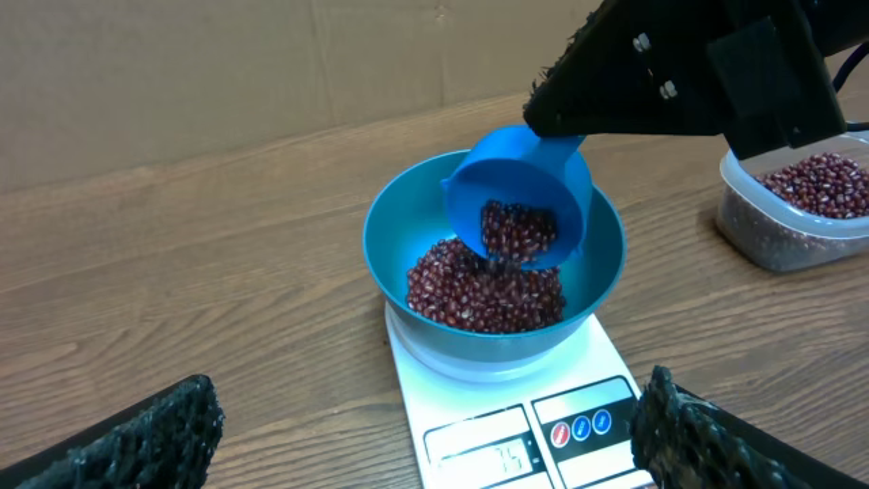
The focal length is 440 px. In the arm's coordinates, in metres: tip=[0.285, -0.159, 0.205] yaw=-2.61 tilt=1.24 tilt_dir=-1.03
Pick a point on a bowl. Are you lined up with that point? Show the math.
Bowl: at (405, 222)
Where the gripper would land, going straight down: below the picture
Offset right in the picture ~ -0.028 m
Offset up in the picture ~ 0.211 m
Picture right, in the arm's axes = (cos(yaw), sin(yaw)) = (cos(-2.61), sin(-2.61)) = (-0.862, -0.507)
Picture up, in the arm's axes = (-sin(yaw), cos(yaw)) = (0.507, -0.862)
Move = offset right * picture right + offset up * picture up = -0.028 * (-0.862, -0.507) + 0.211 * (0.507, -0.862) = (0.131, -0.168) m
New position = tip + move = (0.285, -0.159) + (0.131, -0.168) = (0.416, -0.327) m
Distance to move = sqrt(0.131**2 + (-0.168)**2) = 0.213 m
Lined up (within 0.02 m)? 0.213 >= 0.02, so no
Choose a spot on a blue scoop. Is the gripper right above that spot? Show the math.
Blue scoop: at (523, 169)
Where the gripper would land, going straight down: below the picture
Offset right in the picture ~ 0.045 m
Offset up in the picture ~ 0.152 m
Picture right, in the arm's axes = (cos(yaw), sin(yaw)) = (cos(-2.61), sin(-2.61)) = (-0.862, -0.507)
Picture up, in the arm's axes = (-sin(yaw), cos(yaw)) = (0.507, -0.862)
Move = offset right * picture right + offset up * picture up = 0.045 * (-0.862, -0.507) + 0.152 * (0.507, -0.862) = (0.038, -0.154) m
New position = tip + move = (0.285, -0.159) + (0.038, -0.154) = (0.323, -0.313) m
Distance to move = sqrt(0.038**2 + (-0.154)**2) = 0.159 m
Lined up (within 0.02 m)? 0.159 >= 0.02, so no
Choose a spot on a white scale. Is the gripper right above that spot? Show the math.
White scale: at (520, 421)
Where the gripper would land, going straight down: below the picture
Offset right in the picture ~ 0.050 m
Offset up in the picture ~ 0.077 m
Picture right, in the arm's axes = (cos(yaw), sin(yaw)) = (cos(-2.61), sin(-2.61)) = (-0.862, -0.507)
Picture up, in the arm's axes = (-sin(yaw), cos(yaw)) = (0.507, -0.862)
Move = offset right * picture right + offset up * picture up = 0.050 * (-0.862, -0.507) + 0.077 * (0.507, -0.862) = (-0.004, -0.092) m
New position = tip + move = (0.285, -0.159) + (-0.004, -0.092) = (0.281, -0.251) m
Distance to move = sqrt((-0.004)**2 + (-0.092)**2) = 0.092 m
Lined up (within 0.02 m)? 0.092 >= 0.02, so no
